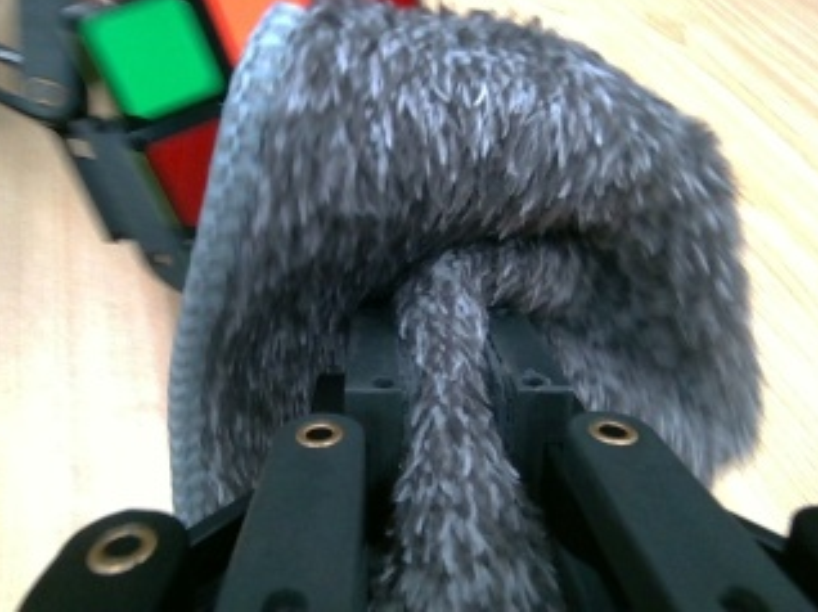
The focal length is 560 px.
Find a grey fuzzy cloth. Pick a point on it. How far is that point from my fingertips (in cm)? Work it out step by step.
Where the fingertips would meet: pixel (431, 335), depth ≈ 11.2 cm
Grey fuzzy cloth: pixel (474, 276), depth ≈ 9.1 cm
Ahead = object depth - fingertip depth = 9.1 - 11.2 = -2.1 cm
Right of the fingertips ≈ 0.5 cm
Down from the fingertips ≈ -1.1 cm
Total distance = √(ahead² + right² + down²) = √((-2.1)² + 0.5² + (-1.1)²) = 2.4 cm
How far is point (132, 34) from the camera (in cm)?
10.9
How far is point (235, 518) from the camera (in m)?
0.07
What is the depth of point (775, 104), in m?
0.32
